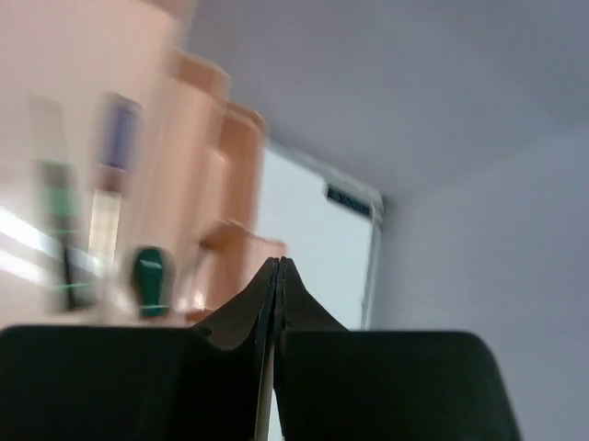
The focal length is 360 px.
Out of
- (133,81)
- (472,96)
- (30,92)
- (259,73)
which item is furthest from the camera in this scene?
(259,73)

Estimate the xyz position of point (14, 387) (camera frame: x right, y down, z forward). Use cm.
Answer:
(-2.4, 1.4, 3.1)

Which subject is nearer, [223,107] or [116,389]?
[116,389]

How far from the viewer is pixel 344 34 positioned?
0.425 metres

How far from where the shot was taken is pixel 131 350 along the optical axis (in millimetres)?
33

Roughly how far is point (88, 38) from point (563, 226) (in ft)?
1.936

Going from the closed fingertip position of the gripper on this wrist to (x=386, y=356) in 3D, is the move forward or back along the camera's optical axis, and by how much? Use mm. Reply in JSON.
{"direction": "back", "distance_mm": 117}

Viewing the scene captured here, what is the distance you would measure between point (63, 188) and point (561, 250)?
553 mm

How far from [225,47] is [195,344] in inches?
20.11

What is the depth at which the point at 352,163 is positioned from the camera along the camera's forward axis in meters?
0.653

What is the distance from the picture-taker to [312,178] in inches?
26.00

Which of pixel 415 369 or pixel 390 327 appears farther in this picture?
pixel 390 327

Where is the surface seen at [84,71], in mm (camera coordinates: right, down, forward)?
(-216, -159, 365)

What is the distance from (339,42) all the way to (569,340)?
43.4 cm

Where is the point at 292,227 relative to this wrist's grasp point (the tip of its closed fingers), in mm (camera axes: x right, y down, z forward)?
(2, -14, 457)

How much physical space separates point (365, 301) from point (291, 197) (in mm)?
231

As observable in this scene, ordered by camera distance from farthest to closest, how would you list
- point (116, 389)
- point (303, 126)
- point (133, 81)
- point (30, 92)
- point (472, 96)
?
point (303, 126) > point (472, 96) > point (133, 81) > point (30, 92) > point (116, 389)

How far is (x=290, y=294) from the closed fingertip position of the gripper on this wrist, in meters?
0.048

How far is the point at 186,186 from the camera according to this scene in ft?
1.675

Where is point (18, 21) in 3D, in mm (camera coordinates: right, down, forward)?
(-260, -193, 337)

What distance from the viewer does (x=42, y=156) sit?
32.4 cm

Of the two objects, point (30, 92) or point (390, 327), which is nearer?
point (30, 92)

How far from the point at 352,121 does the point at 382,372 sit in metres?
0.558

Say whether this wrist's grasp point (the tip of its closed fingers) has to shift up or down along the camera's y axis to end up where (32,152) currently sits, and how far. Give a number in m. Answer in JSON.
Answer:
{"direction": "up", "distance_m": 0.083}

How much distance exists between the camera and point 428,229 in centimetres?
64.0

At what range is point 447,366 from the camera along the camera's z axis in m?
0.032

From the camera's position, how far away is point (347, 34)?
42.5cm
